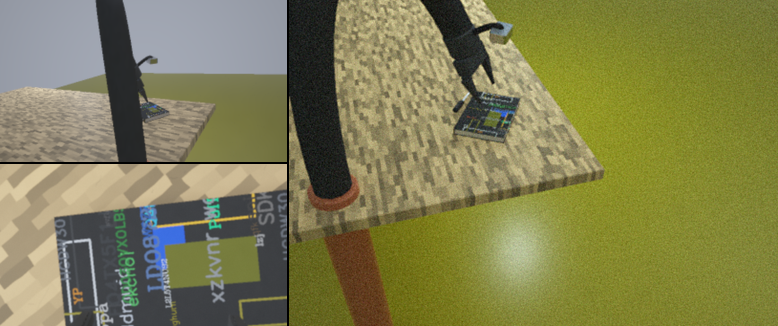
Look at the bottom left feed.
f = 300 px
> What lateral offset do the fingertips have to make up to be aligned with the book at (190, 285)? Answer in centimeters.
1.9 centimeters right
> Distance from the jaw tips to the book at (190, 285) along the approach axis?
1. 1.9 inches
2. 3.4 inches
1.
